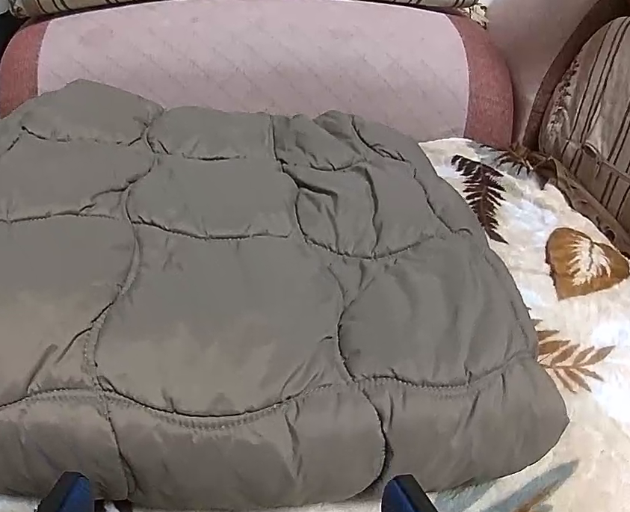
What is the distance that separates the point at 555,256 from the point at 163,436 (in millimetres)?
423

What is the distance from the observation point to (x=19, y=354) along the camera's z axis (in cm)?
14.0

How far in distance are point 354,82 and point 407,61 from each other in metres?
0.090

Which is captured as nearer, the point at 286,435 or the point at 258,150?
the point at 286,435

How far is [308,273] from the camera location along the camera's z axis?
0.216 metres

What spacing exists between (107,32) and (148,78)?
10.5cm

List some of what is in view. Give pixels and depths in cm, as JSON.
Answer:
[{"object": "pink bolster", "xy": [254, 57], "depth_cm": 59.7}]

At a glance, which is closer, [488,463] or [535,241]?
[488,463]

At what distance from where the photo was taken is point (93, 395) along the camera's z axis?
5.64 inches

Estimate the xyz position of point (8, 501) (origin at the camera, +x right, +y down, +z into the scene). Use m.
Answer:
(-0.152, 0.118, 0.167)

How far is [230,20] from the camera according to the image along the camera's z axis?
23.37 inches

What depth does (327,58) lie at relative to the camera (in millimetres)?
611

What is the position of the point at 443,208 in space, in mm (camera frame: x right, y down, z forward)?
(85, -34, 297)

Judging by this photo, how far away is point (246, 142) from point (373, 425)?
0.745ft

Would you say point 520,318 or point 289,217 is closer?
point 520,318

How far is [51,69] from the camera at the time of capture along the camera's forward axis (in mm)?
555

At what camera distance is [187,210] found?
0.227 metres

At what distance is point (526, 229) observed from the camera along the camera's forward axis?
46.6 cm
